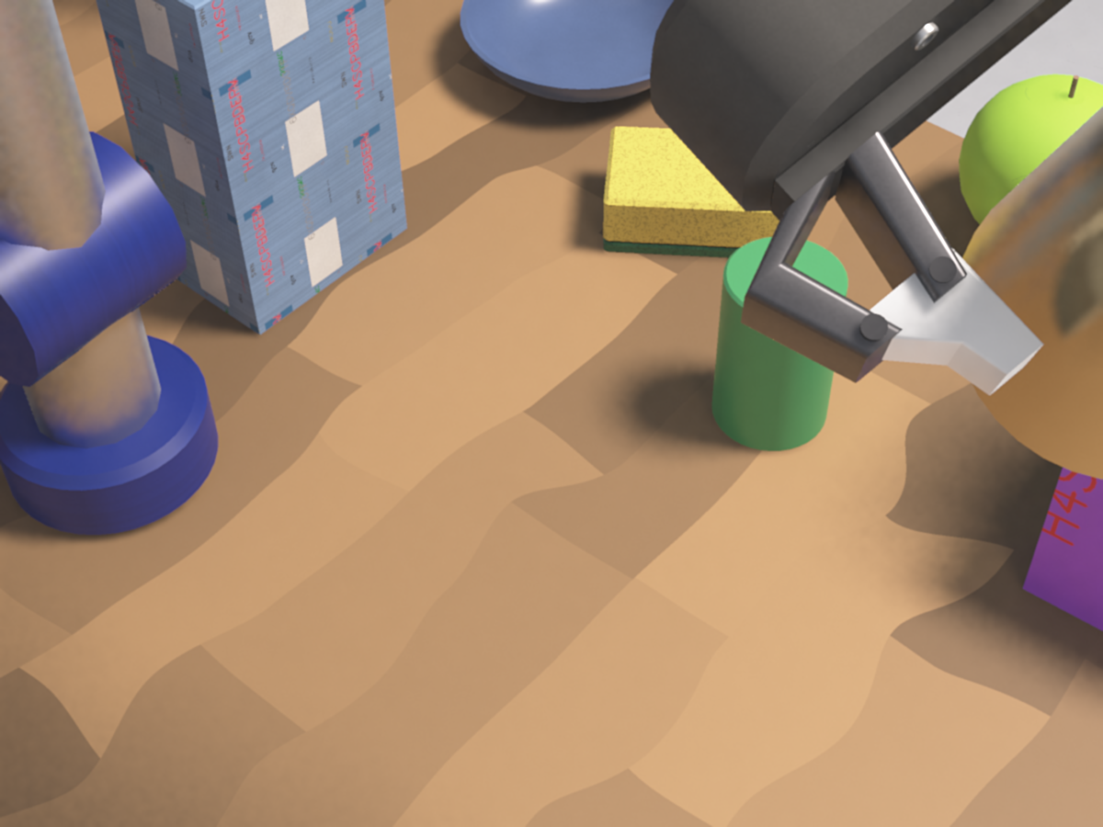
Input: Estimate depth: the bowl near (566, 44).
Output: roughly 86.0 cm
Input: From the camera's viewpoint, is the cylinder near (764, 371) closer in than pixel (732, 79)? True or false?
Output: false
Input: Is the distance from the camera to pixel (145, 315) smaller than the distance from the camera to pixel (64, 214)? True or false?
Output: false
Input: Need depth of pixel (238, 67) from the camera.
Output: roughly 63.1 cm
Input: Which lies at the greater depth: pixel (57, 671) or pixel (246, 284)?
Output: pixel (246, 284)
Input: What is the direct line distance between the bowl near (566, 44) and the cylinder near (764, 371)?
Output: roughly 29.1 cm
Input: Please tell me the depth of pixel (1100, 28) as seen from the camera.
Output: roughly 243.9 cm
